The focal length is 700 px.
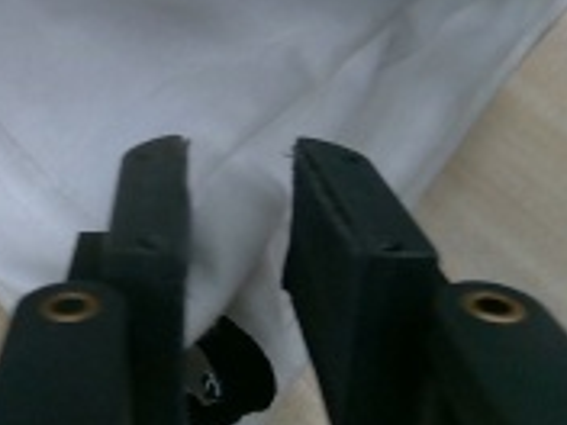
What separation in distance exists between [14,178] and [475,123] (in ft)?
0.32

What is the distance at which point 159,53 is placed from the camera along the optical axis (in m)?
0.13

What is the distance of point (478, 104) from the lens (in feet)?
0.51

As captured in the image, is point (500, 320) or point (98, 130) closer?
point (500, 320)

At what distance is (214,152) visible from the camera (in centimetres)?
10.9

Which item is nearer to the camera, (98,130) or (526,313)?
(526,313)

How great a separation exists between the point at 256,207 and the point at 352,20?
0.06 meters

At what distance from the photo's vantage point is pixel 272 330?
0.342 feet

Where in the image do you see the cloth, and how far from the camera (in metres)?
(136,4), 0.136 metres

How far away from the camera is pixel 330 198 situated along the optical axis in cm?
8.6

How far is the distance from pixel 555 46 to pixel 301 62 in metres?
0.07

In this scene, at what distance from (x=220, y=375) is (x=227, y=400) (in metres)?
0.01

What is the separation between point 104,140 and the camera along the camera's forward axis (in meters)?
0.12

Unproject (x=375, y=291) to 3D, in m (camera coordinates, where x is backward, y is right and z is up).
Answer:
(-0.075, 0.009, -0.008)

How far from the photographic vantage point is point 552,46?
0.17m

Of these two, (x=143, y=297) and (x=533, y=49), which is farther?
(x=533, y=49)

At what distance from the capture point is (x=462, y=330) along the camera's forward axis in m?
0.07

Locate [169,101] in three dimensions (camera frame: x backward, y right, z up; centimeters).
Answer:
(-13.0, -2.2, 2.1)
